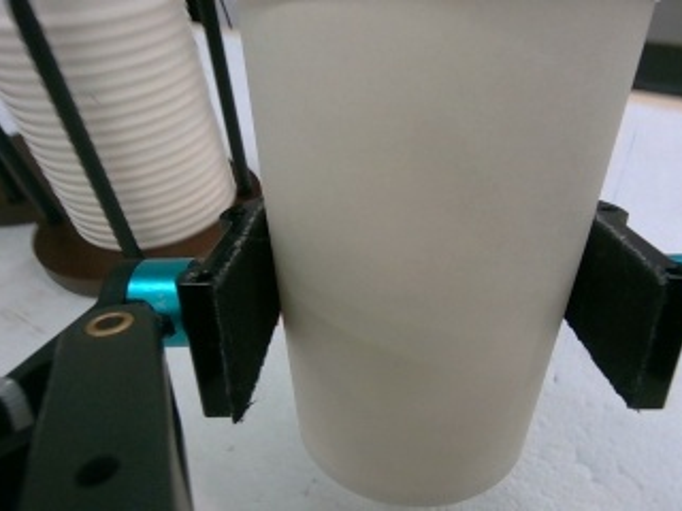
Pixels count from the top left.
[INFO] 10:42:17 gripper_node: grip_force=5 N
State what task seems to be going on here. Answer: A gripper seems to be picking up or placing a white cup.
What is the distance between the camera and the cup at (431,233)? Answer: It's 6.8 centimeters away.
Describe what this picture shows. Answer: A black gripper has its padded jaws on either side of a white cup, with a stack of ribbed white items in a dark rod holder behind it on the left.
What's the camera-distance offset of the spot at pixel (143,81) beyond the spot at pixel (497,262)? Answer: The gap is 10.5 centimeters.
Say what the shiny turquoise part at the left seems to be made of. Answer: Coloured metal
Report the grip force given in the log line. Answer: 5 N
